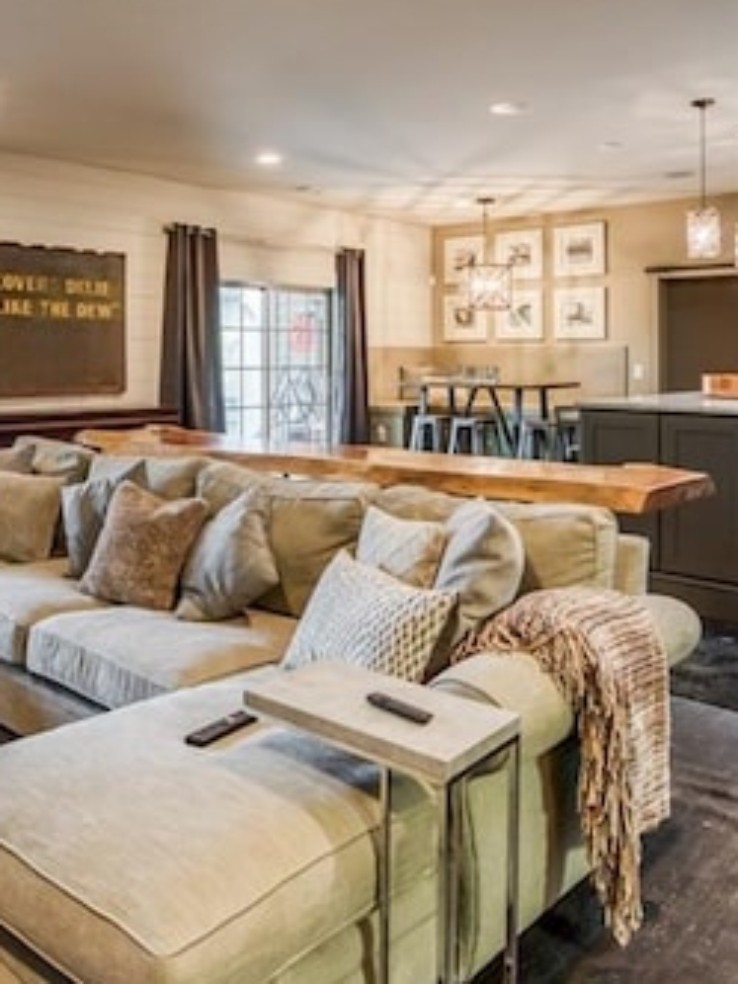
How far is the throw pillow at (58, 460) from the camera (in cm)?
416.4
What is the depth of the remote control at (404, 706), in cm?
160.7
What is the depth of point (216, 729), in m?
1.907
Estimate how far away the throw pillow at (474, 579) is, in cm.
225.4
